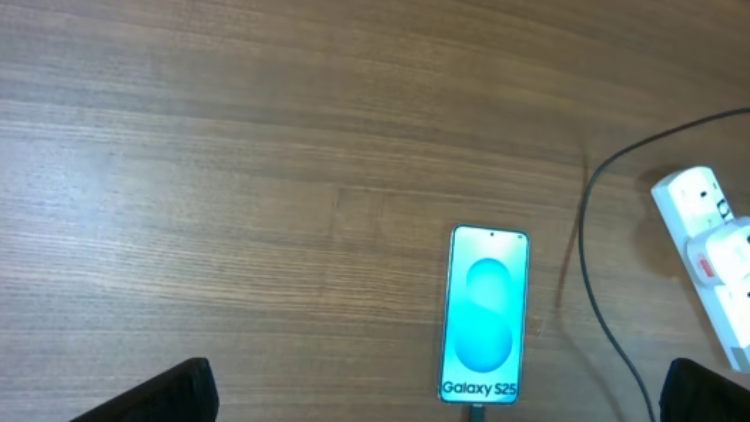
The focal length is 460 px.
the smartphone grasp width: 6.8 cm.
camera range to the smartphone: 38.7 cm.
